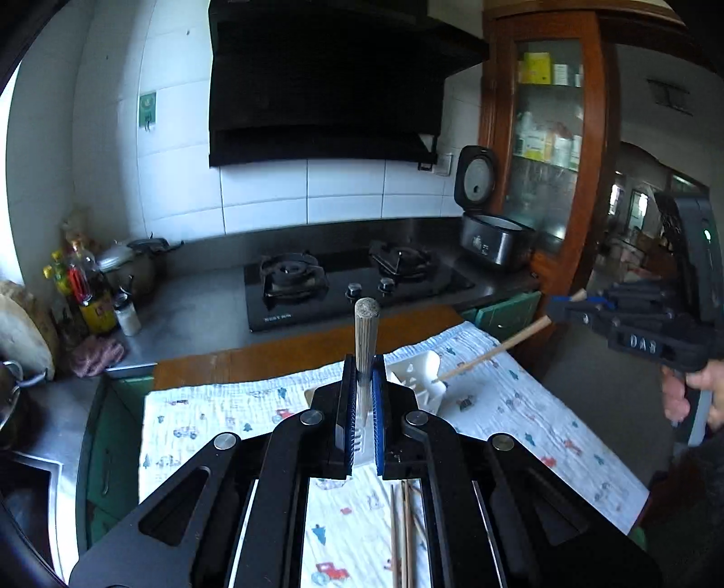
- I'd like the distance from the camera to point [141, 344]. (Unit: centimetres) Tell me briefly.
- Approximately 55.3 cm.
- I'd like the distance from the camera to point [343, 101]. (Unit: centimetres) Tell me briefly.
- Approximately 80.3 cm.
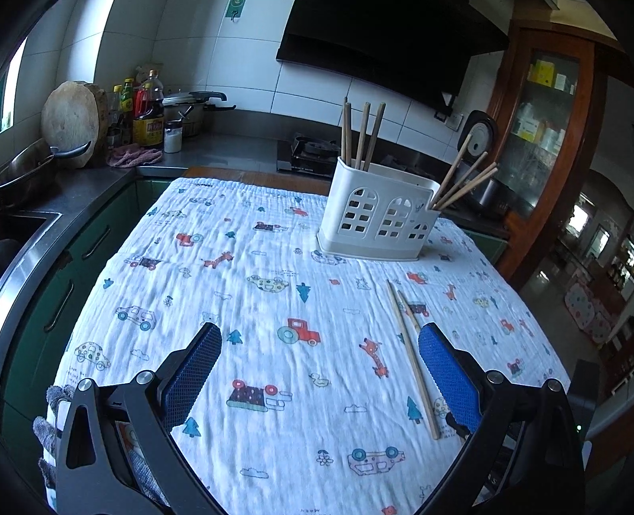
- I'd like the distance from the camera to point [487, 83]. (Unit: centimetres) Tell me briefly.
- Approximately 90.6 cm.
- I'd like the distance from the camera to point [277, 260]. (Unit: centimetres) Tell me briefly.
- Approximately 34.9 cm.
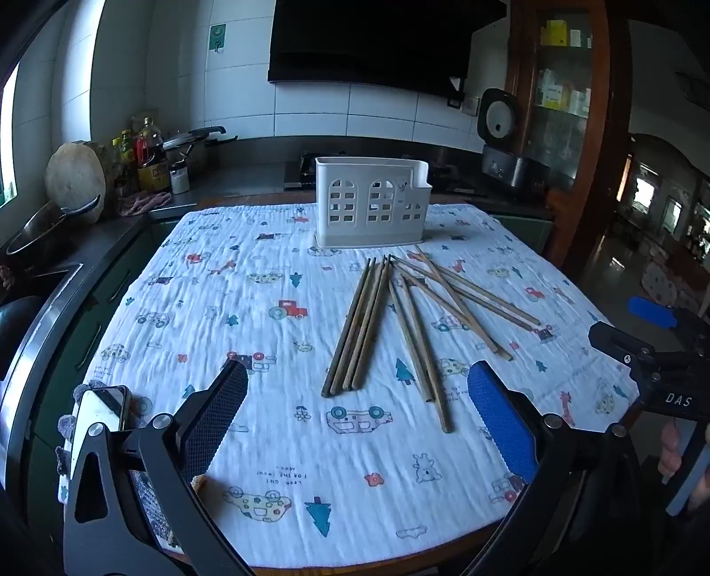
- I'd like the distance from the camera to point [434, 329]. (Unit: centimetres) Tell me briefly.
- Approximately 30.8 cm.
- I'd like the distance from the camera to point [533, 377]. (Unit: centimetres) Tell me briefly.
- Approximately 25.1 cm.
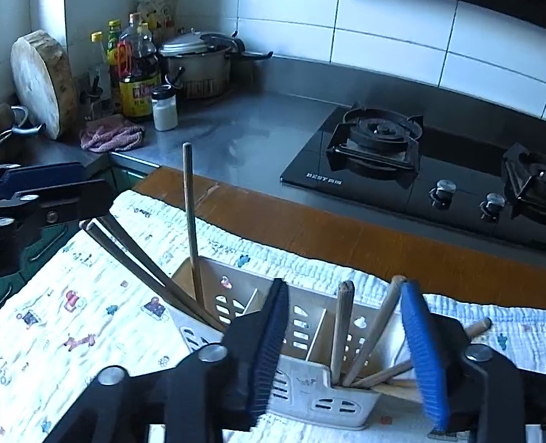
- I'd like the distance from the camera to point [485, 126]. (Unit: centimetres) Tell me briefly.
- Approximately 82.3 cm.
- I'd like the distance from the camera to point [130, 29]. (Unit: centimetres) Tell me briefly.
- Approximately 77.3 cm.
